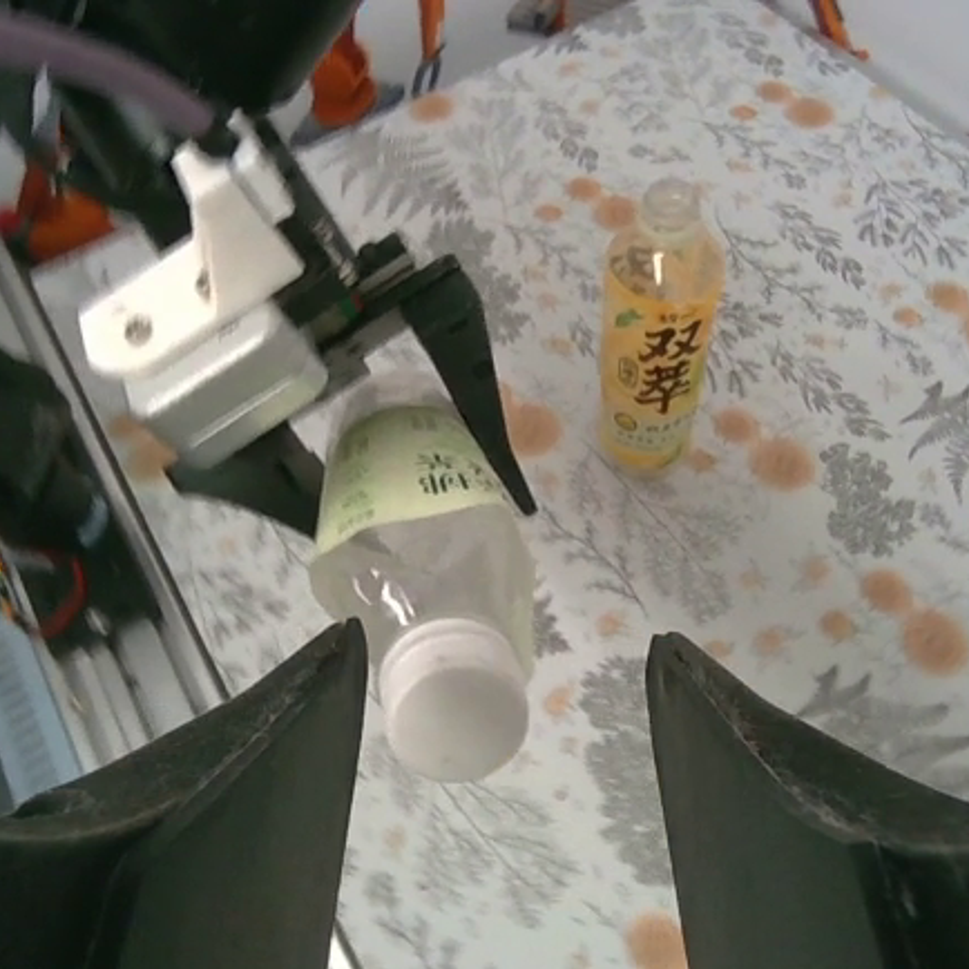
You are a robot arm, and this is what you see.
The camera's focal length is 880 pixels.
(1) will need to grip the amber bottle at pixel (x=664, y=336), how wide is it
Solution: 58 mm
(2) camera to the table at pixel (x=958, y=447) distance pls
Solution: 581 mm
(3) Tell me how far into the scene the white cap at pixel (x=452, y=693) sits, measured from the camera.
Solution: 177 mm
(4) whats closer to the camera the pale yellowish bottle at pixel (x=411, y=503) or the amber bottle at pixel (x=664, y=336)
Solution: the pale yellowish bottle
